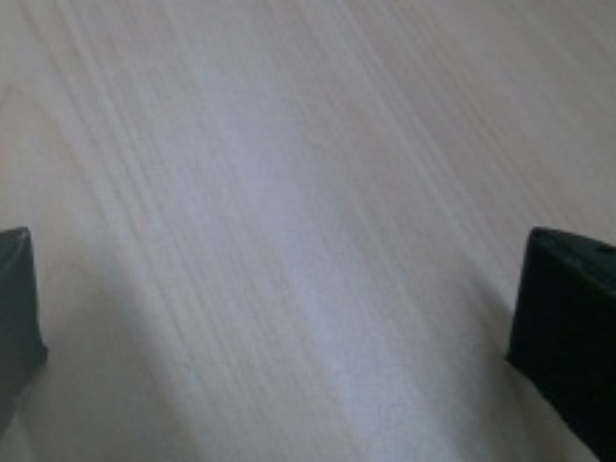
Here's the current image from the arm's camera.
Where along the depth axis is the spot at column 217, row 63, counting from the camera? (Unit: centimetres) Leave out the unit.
13.2
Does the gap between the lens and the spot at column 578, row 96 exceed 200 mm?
no
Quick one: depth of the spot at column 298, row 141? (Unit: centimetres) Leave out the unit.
12.4
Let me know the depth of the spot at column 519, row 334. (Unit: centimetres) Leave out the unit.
9.7
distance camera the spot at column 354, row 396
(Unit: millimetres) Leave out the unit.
101
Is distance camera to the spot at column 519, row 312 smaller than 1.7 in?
no
